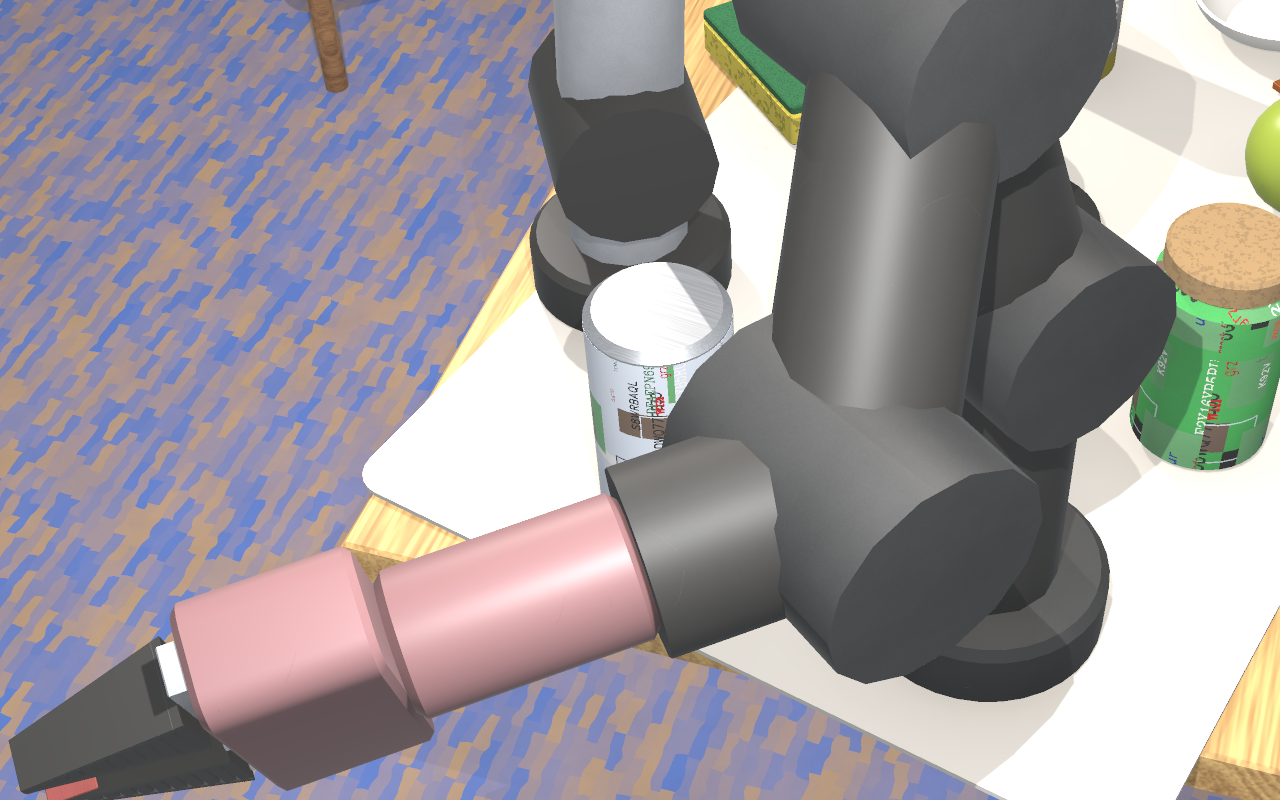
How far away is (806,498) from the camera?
1.869 ft

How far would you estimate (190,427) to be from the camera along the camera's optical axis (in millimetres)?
1961

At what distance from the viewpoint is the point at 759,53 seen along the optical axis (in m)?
1.127

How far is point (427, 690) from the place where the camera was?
579 millimetres

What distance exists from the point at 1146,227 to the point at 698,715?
0.765 metres

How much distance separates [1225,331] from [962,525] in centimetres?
32.6

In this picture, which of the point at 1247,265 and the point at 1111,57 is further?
the point at 1111,57

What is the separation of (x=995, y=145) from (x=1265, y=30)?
635 mm

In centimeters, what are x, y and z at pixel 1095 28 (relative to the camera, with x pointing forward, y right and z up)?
(59.0, 13.9, 11.3)

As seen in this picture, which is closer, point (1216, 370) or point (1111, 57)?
point (1216, 370)

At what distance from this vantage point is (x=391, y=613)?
577mm

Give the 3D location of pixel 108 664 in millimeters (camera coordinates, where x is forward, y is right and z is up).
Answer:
(1754, -482, -240)

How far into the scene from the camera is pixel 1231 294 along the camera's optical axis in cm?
83.6

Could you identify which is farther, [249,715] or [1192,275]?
[1192,275]

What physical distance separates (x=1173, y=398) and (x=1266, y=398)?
0.140ft

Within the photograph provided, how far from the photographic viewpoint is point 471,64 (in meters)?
2.376

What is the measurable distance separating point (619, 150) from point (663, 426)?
15.2 centimetres

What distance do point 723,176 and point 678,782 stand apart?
2.292 feet

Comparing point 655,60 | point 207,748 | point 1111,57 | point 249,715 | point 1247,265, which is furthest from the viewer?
point 1111,57

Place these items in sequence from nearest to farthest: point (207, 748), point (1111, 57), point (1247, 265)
point (207, 748) < point (1247, 265) < point (1111, 57)

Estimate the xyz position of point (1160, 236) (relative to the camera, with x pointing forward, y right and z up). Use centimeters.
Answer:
(103.7, 27.9, 8.8)

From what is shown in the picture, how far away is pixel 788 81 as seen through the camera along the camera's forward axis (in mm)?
1107

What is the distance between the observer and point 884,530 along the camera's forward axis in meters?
0.552
